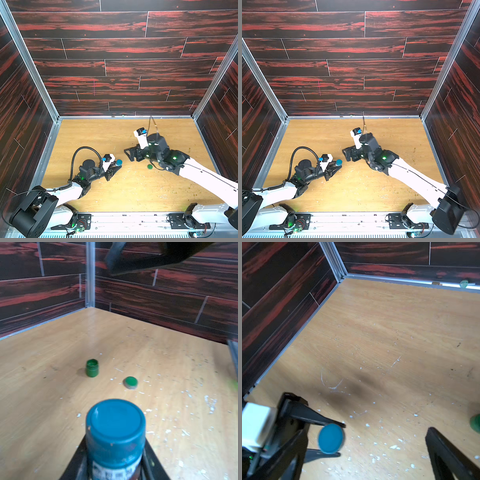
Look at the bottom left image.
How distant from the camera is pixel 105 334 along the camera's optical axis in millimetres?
532

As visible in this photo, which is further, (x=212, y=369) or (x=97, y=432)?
(x=212, y=369)

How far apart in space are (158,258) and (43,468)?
282 millimetres

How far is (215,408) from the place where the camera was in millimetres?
315

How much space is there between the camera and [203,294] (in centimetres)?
58.2

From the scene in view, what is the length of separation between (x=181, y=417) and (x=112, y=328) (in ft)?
1.381

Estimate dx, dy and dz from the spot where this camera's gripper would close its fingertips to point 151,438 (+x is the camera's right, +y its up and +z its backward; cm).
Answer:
(6.3, -8.0, -14.9)

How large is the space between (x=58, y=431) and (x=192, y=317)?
673 millimetres

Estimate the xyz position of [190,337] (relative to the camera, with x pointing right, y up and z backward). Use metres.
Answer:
(0.307, 0.093, -0.599)

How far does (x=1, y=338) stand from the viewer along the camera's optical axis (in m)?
0.452

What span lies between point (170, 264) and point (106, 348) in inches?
13.40

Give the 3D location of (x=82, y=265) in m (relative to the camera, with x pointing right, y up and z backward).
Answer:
(-0.189, 0.454, -0.675)

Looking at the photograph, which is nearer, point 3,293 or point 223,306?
point 3,293

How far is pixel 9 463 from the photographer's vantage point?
0.185m

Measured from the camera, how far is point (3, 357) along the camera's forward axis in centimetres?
35.7

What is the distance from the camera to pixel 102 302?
31.10 inches

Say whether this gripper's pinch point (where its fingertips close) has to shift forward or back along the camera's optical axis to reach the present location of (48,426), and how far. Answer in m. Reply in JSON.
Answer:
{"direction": "forward", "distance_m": 0.136}

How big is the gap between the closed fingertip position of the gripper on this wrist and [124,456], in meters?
0.037

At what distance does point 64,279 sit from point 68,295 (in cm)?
6.8

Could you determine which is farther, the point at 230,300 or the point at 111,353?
the point at 230,300

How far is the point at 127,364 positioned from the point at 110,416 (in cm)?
33.1

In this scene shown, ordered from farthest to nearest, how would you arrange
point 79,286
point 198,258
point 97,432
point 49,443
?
1. point 79,286
2. point 198,258
3. point 49,443
4. point 97,432

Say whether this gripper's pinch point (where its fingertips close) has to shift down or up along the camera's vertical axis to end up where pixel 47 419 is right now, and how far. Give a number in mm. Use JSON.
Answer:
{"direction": "down", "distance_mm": 52}

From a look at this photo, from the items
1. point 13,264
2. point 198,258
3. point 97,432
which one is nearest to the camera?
point 97,432

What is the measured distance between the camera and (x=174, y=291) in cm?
61.8

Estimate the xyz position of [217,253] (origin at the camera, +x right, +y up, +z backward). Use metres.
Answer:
(0.358, 0.372, -0.514)

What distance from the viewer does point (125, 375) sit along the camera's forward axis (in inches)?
14.15
